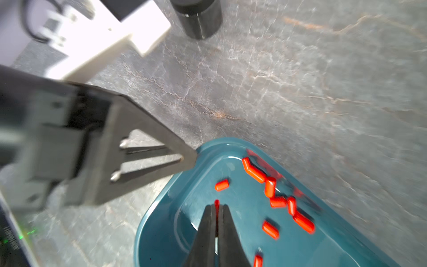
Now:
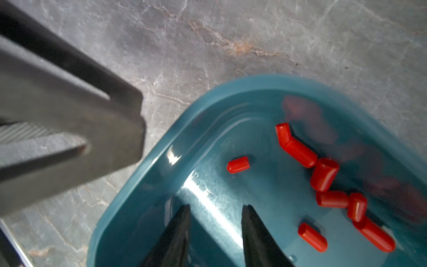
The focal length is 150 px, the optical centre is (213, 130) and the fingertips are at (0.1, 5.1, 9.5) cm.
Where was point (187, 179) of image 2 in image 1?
[188, 197]
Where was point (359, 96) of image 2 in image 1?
[284, 140]
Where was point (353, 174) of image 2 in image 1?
[288, 186]
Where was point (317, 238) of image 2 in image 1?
[273, 230]
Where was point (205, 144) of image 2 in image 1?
[200, 173]
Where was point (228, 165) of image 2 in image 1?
[216, 186]
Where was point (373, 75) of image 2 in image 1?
[289, 128]
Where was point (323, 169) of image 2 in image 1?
[269, 183]
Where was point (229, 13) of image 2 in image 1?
[212, 97]
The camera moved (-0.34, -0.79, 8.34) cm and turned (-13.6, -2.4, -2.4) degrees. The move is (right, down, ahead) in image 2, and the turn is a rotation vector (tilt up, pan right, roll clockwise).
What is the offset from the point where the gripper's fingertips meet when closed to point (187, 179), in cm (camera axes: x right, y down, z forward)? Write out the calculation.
In image 1: (188, 197)
Lens distortion: small, but non-square pixels can throw off triangulation
Depth by eye ≈ 13.4 cm
Right of the camera ≈ -2.4 cm
Down from the camera ≈ 4.0 cm
From the fingertips = (right, down, depth) - fingertips = (-2.4, 4.0, 13.4) - (0.1, 5.1, 9.5) = (-2.5, -1.1, 3.9) cm
Between the fingers? no
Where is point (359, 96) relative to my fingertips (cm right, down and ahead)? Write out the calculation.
In image 1: (284, 140)
Lens distortion: small
Without the rotation = (284, 140) rotated by (13.6, 2.4, 2.4) degrees = (293, 107)
Shift in x = 293 - 359 = -66 px
Pixels from centre = 293 - 213 = 80 px
Depth = (focal length * move right - pixels from centre * move ahead) / shift = (150 * (-0.34) - 80 * 8.34) / (-66) = (-51 - 667.2) / (-66) = -718.2 / (-66) = 10.9 cm
Right of the camera ≈ 10.6 cm
Down from the camera ≈ -2.3 cm
From the fingertips = (right, down, depth) - fingertips = (10.6, -2.3, 10.9) - (0.1, 5.1, 9.5) = (10.5, -7.4, 1.4) cm
Between the fingers? no
